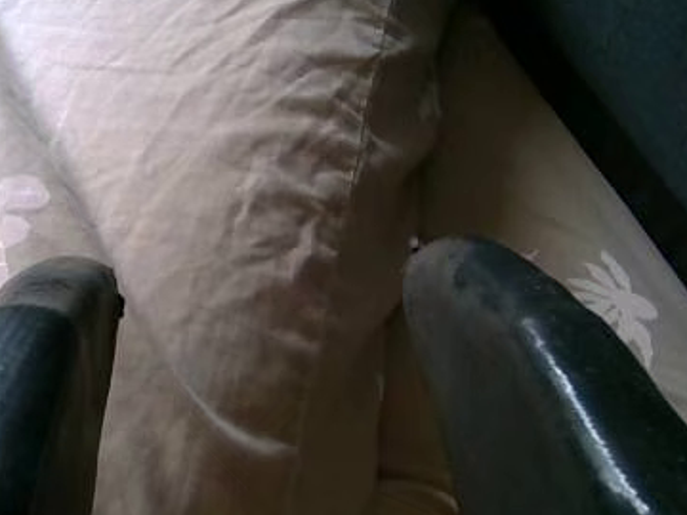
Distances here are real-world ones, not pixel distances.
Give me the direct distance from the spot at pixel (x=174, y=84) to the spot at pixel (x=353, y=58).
Around 8.0 cm, point to point.

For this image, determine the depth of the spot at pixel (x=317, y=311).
Approximately 26.2 cm.

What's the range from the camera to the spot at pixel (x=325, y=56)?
Roughly 32.7 cm.

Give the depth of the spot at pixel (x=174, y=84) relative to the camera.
Estimated at 30.4 cm.

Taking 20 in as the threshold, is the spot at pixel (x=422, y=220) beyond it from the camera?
No

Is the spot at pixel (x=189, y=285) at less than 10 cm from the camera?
No

